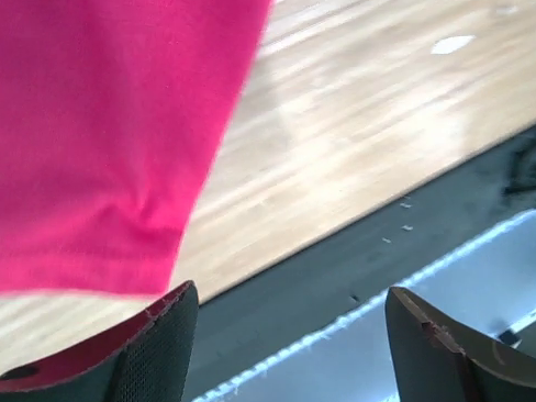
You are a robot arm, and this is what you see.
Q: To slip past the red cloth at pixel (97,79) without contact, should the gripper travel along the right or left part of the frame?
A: right
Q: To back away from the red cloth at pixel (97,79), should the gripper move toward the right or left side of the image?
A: right
